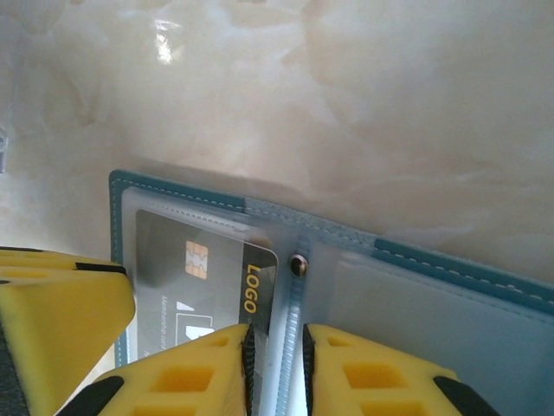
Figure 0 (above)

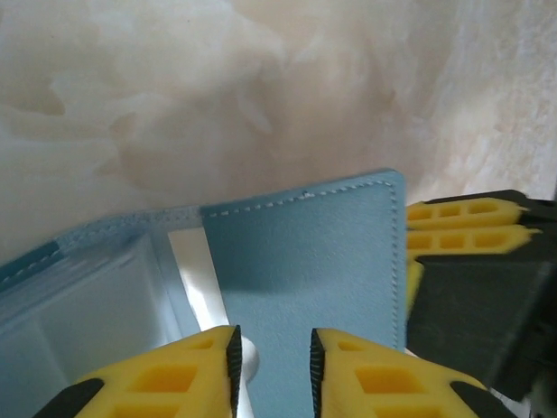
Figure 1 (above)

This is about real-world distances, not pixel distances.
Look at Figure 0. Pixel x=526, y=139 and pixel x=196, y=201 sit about 0.090 m from each other.
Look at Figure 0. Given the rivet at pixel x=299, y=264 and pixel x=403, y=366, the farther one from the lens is the rivet at pixel x=299, y=264.
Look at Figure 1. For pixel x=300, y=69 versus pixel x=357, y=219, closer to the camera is pixel x=357, y=219.
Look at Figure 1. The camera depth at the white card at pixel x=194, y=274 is 0.118 m.
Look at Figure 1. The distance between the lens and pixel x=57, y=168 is 0.091 m.
